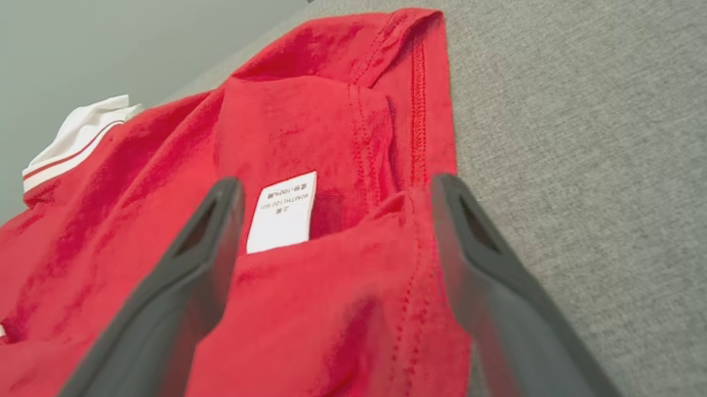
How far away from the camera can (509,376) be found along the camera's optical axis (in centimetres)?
7.1

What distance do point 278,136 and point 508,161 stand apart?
0.323 feet

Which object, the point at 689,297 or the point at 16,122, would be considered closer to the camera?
the point at 689,297

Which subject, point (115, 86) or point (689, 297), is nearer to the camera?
point (689, 297)

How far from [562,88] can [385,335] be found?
11.8 centimetres

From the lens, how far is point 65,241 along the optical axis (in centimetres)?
28.8

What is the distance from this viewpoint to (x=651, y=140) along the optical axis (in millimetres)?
155

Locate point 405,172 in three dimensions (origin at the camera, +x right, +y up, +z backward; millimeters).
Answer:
(21, 11, -197)

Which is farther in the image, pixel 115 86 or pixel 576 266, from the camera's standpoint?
pixel 115 86

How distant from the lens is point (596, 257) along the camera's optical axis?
0.146m

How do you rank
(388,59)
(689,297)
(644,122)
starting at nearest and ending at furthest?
(689,297), (644,122), (388,59)

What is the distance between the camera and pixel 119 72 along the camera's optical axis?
28.42 inches

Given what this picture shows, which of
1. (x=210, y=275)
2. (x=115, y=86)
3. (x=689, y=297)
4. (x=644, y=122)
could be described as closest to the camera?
(x=210, y=275)

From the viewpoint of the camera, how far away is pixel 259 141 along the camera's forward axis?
8.45 inches

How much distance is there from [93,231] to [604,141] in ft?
0.906

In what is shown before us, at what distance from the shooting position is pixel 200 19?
2.207 ft

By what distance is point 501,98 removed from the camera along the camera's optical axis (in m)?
0.195

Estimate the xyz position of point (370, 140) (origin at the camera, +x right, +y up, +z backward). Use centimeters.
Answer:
(0.7, 2.5, -20.5)

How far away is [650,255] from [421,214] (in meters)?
0.063

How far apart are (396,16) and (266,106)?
8.1 centimetres

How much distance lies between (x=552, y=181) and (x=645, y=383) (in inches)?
2.54

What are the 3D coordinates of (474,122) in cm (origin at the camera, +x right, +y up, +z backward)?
(4.9, 3.1, -19.5)

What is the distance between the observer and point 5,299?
0.309m
